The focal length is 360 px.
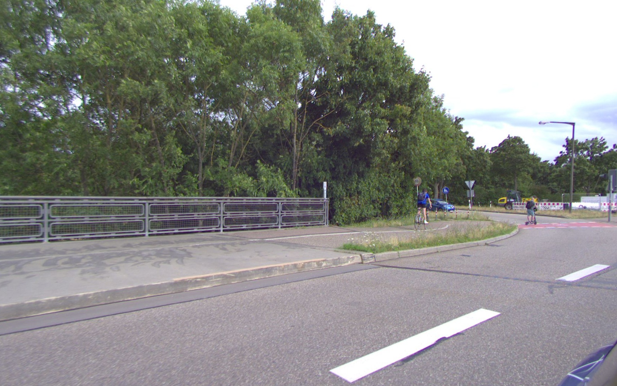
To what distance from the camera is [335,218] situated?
15.5 meters

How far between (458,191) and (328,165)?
57.6m

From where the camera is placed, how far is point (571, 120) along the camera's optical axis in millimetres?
32168

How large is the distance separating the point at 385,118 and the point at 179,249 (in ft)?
27.9

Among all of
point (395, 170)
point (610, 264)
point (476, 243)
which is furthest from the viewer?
point (395, 170)

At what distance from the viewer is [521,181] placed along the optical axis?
6429 cm

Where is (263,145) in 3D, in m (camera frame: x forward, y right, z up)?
(16.04, -2.04, 2.04)

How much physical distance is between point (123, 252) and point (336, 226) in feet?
25.3

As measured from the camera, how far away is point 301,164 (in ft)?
47.1

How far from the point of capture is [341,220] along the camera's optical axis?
15690mm

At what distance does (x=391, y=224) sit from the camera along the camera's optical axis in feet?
52.7

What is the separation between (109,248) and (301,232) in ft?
18.1

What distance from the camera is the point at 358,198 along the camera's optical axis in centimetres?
1617

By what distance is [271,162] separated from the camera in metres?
15.7

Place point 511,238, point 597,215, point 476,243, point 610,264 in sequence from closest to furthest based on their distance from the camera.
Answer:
1. point 610,264
2. point 476,243
3. point 511,238
4. point 597,215

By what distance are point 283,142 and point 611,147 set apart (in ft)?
222

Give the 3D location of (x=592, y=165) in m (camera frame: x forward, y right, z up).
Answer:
(59.30, 44.70, 4.23)

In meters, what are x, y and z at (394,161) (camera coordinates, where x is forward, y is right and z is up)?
(20.89, 4.90, 1.73)

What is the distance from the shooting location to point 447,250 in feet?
34.5

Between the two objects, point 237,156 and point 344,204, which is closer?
point 237,156

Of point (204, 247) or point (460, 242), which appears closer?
point (204, 247)

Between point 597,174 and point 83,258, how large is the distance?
72.8 meters

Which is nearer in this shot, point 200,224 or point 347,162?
point 200,224
